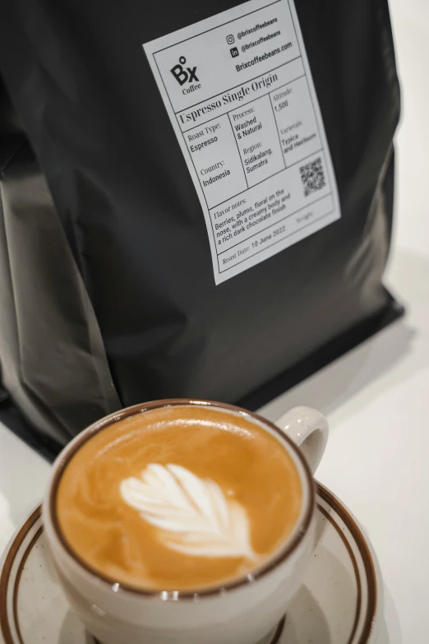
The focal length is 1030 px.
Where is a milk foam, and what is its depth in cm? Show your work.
Pixel: (189, 512)
Edges: (128, 478), (256, 555)
Size in pixels = √((256 − 128)² + (555 − 478)²) = 149 px
Real size ≈ 5.0 cm
Distance from the camera = focal length × real size / size in pixels = 1030 × 5.0 / 149 = 34.6 cm
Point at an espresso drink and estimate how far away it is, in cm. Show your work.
Pixel: (178, 498)
Edges: (57, 511), (299, 486)
Size in pixels = √((299 − 57)² + (511 − 486)²) = 243 px
Real size ≈ 8.2 cm
Distance from the camera = focal length × real size / size in pixels = 1030 × 8.2 / 243 = 34.8 cm
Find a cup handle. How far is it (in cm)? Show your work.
Pixel: (306, 433)
Edges: (293, 407), (320, 459)
Size in pixels = √((320 − 293)² + (459 − 407)²) = 59 px
Real size ≈ 2.2 cm
Distance from the camera = focal length × real size / size in pixels = 1030 × 2.2 / 59 = 38.4 cm
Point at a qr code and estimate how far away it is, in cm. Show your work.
Pixel: (312, 176)
Edges: (310, 194), (315, 159)
Size in pixels = √((315 − 310)² + (194 − 159)²) = 35 px
Real size ≈ 1.7 cm
Distance from the camera = focal length × real size / size in pixels = 1030 × 1.7 / 35 = 50.0 cm
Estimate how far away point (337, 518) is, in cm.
39.4
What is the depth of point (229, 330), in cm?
47.1
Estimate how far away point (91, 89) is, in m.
0.40
